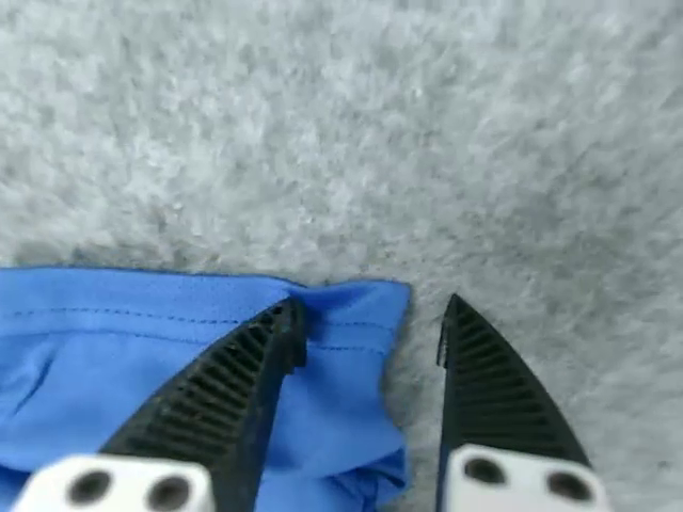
How far is the blue shirt seen at column 159, row 363 to the spot at pixel column 272, row 211? Report lengths in cm. Roughly is fine. -> 5 cm.
Estimate how far from the lens the blue shirt seen at column 159, row 363 is. Report lengths in cm. Roughly is fine. -> 13 cm.
distance camera the spot at pixel column 584, row 282
Report lengths in cm. Roughly is fine. -> 12 cm.
